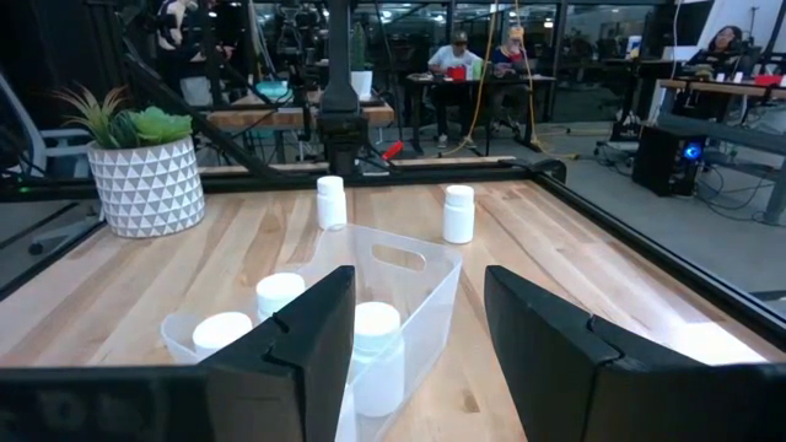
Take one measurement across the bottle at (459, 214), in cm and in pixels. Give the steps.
Actual size ≈ 7.7 cm
Edge pixels: (459, 186), (459, 243)
Size in pixels = 243 - 186 = 57 px
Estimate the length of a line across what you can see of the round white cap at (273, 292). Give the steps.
Actual size ≈ 3.7 cm
Edge pixels: (258, 303), (299, 275)
Size in pixels = √((299 - 258)² + (303 - 275)²) = 50 px
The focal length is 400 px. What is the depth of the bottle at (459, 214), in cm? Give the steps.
Distance = focal length · actual size / size in pixels = 400 · 7.7 / 57 = 54.0 cm
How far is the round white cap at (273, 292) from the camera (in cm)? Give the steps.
Distance = focal length · actual size / size in pixels = 400 · 3.7 / 50 = 29.6 cm
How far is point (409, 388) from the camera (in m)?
0.29
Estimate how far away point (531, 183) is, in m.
0.77
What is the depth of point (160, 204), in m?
0.54
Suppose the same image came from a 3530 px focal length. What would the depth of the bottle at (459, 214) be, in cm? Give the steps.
Distance = focal length · actual size / size in pixels = 3530 · 7.7 / 57 = 476.9 cm
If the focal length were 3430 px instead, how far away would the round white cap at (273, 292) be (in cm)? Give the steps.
Distance = focal length · actual size / size in pixels = 3430 · 3.7 / 50 = 253.8 cm
